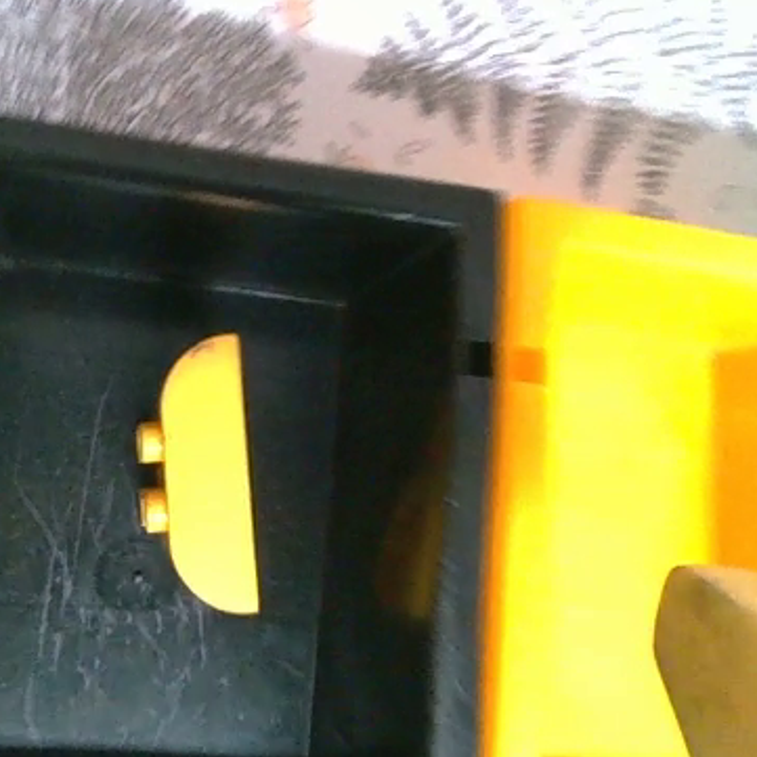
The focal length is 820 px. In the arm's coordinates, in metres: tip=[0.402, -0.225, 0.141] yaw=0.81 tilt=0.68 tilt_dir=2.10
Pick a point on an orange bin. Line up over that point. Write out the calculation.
Orange bin: at (716, 393)
Where the gripper would land: (187, 545)
Error right in the image ~ 0.165 m
Error up in the image ~ 0.038 m
Image right, in the arm's axes = (cos(yaw), sin(yaw)) = (cos(0.81), sin(0.81)) = (0.689, 0.724)
Image up, in the arm's axes = (-sin(yaw), cos(yaw)) = (-0.724, 0.689)
Move = error right * image right + error up * image up = 0.165 * (0.689, 0.724) + 0.038 * (-0.724, 0.689) = (0.086, 0.146) m
New position = tip + move = (0.402, -0.225) + (0.086, 0.146) = (0.488, -0.079) m
Length of the move = sqrt(0.086**2 + 0.146**2) = 0.169 m
Lined up to begin with (within 0.02 m)? 0.169 >= 0.02, so no
